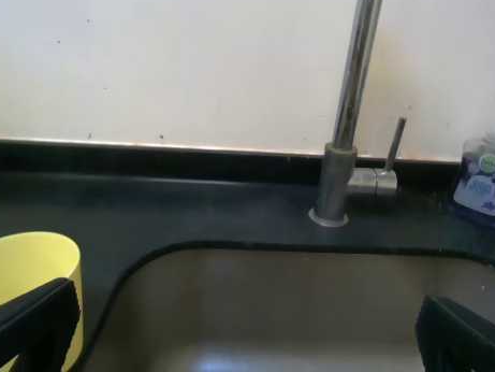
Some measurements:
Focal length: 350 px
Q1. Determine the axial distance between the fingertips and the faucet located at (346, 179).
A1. 291 millimetres.

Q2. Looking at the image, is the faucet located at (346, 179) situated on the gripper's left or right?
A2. Right.

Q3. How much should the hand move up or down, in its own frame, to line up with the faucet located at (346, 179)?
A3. Down 113 millimetres.

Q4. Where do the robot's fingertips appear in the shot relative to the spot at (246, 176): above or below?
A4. Below.

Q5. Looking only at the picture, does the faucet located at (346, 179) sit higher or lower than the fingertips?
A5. Higher.

